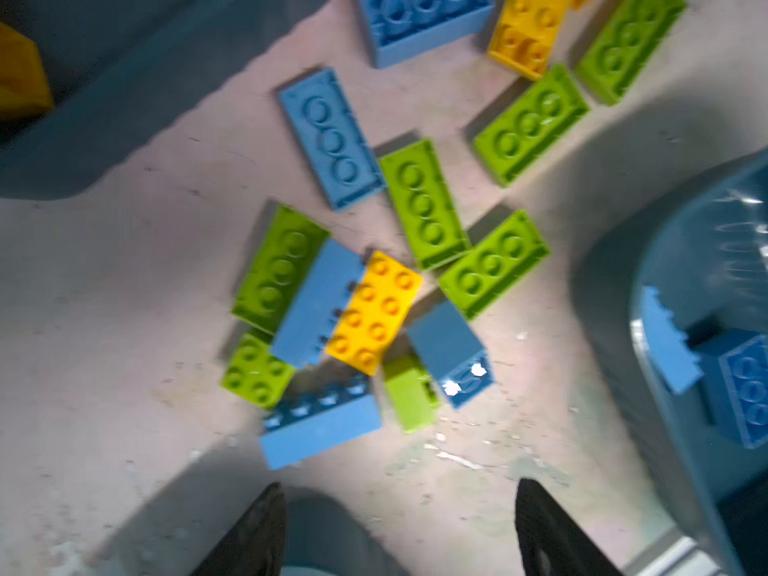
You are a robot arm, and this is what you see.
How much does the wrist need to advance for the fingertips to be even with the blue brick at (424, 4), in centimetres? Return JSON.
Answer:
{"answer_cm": 16.1}
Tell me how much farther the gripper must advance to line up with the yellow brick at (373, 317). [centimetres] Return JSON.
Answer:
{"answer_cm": 11.4}
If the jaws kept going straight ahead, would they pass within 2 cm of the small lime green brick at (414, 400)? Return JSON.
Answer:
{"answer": false}
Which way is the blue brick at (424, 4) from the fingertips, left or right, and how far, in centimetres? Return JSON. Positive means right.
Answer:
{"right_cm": 1.5}
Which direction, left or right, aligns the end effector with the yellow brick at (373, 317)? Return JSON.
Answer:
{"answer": "left"}
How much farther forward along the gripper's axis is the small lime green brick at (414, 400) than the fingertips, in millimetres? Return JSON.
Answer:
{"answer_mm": 84}
